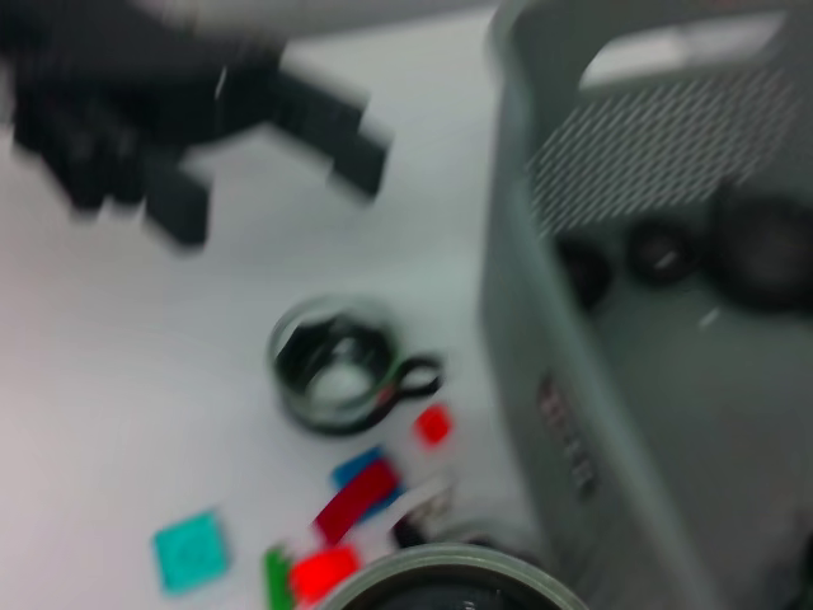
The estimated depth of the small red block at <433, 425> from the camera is 437 mm.
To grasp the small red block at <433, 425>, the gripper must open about 22 mm.
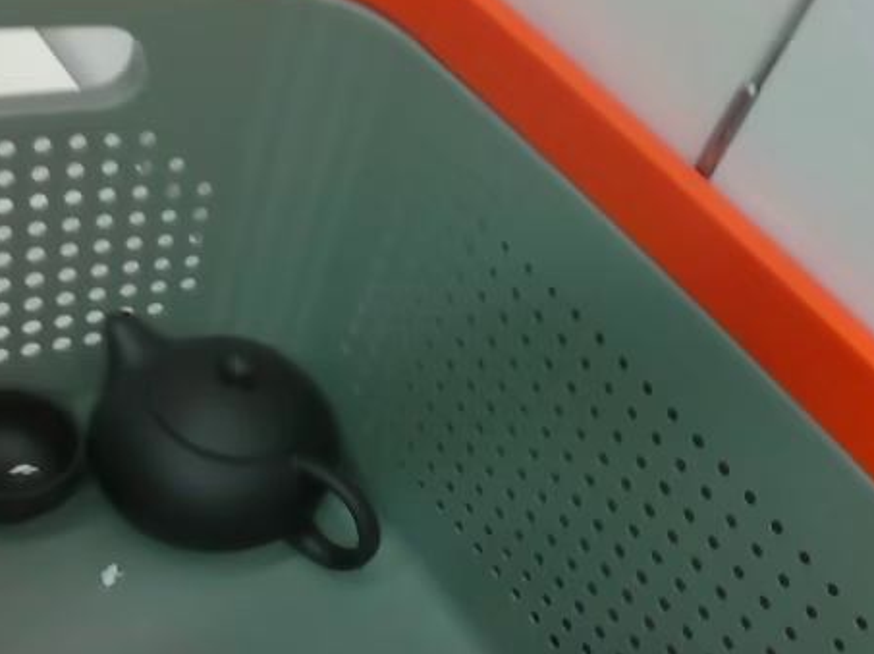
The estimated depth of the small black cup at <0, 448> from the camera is 372 mm.
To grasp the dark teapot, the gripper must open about 79 mm.
